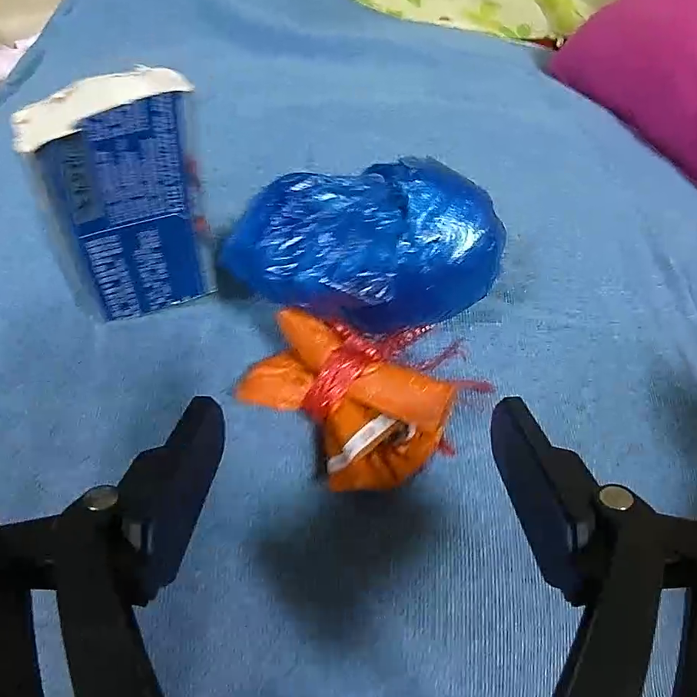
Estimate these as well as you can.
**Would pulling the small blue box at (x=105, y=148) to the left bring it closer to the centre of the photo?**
no

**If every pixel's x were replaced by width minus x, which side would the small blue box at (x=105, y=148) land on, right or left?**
right

